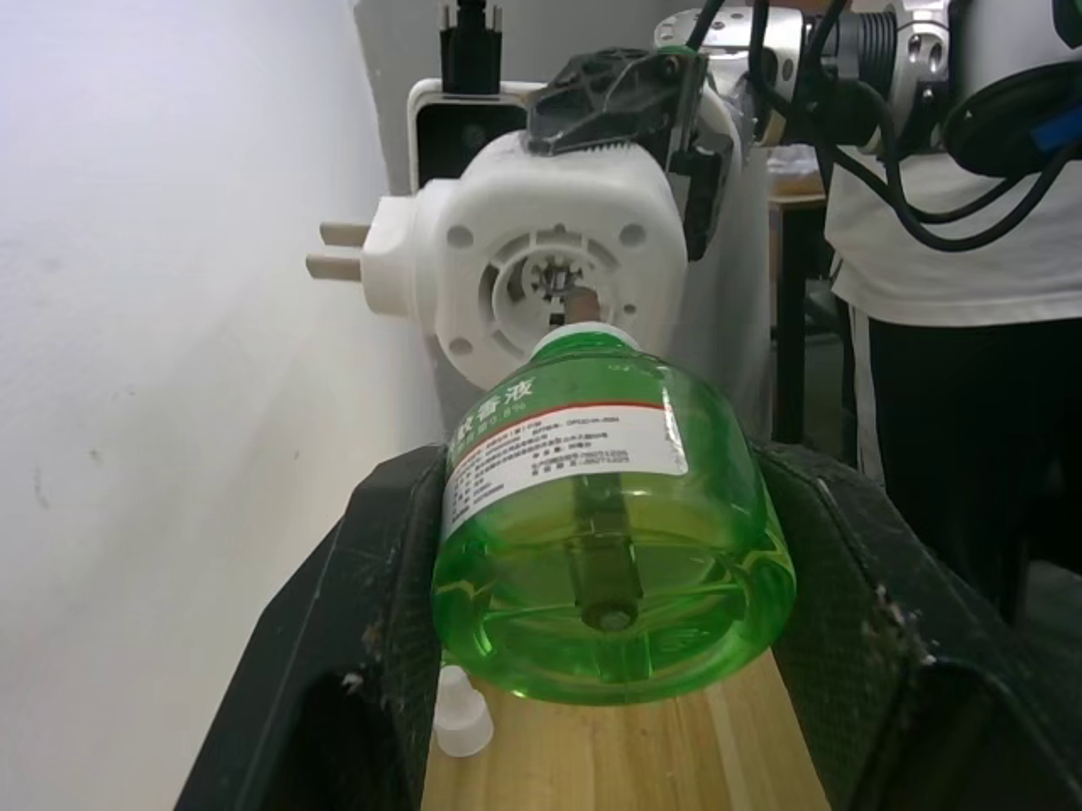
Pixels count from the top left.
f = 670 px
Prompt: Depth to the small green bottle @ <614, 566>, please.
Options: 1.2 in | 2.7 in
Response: 2.7 in

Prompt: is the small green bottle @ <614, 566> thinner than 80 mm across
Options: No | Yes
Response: Yes

